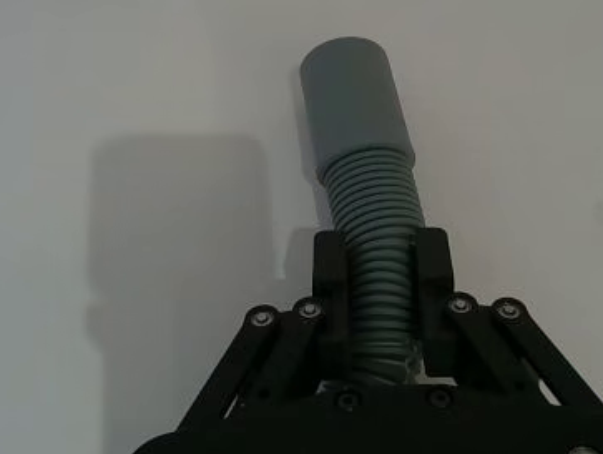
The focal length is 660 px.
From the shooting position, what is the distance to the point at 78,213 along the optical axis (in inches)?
7.48

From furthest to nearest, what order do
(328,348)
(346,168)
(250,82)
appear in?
(250,82)
(346,168)
(328,348)

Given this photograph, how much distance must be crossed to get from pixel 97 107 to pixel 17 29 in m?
0.039

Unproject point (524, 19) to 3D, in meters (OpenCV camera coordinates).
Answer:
(0.081, -0.076, 0.227)

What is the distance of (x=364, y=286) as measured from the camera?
0.549ft

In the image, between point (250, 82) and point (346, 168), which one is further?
point (250, 82)

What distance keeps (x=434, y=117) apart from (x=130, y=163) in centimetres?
9.7

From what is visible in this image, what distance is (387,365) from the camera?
0.161 m

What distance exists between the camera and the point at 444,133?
0.692ft

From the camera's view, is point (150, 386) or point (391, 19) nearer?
point (150, 386)

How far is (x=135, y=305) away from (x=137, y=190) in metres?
0.034

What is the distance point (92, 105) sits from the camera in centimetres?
20.2

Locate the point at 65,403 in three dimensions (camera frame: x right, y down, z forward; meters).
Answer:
(-0.058, 0.044, 0.172)

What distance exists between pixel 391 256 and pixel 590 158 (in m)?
0.089

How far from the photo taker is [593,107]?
216mm

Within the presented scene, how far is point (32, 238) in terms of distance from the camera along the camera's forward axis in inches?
7.35

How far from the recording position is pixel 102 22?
0.213 metres

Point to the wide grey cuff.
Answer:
(352, 107)
